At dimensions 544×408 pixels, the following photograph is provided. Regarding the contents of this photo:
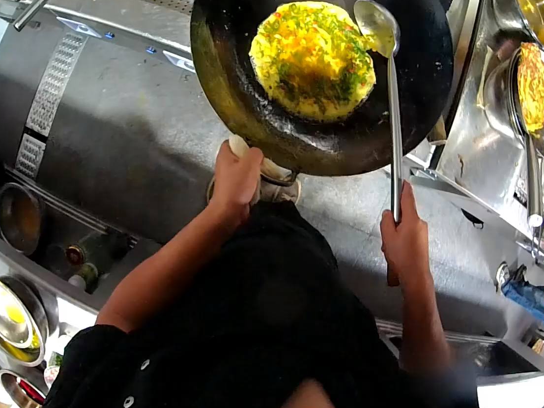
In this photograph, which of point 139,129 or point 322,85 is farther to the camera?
point 139,129

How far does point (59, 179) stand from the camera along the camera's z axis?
131.3 cm

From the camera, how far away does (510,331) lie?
2.035 meters

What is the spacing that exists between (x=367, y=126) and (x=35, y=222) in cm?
129.7

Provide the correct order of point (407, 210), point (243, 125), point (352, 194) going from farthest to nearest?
point (352, 194)
point (243, 125)
point (407, 210)

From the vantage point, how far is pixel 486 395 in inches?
33.74

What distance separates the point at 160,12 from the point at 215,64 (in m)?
0.276

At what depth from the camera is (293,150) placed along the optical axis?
1.614 feet

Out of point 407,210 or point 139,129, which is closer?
point 407,210

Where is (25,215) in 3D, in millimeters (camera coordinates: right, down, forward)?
(-1092, 60, 1004)

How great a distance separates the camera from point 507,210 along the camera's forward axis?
29.61 inches

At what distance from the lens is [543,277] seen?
176.1 centimetres

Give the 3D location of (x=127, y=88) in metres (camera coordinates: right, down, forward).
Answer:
(-0.703, -0.548, 1.267)

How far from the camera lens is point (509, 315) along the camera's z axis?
2.099 m

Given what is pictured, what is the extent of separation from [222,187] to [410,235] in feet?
0.878

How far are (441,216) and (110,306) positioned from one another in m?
1.721

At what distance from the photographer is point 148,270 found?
369 millimetres

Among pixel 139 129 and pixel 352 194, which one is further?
pixel 352 194

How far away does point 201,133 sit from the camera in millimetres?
1338

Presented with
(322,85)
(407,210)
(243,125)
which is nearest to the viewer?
(407,210)

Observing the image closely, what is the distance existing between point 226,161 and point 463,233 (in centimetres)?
182.2

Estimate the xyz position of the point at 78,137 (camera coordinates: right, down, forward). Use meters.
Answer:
(-0.997, -0.326, 1.292)

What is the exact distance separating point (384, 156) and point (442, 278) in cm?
161.5
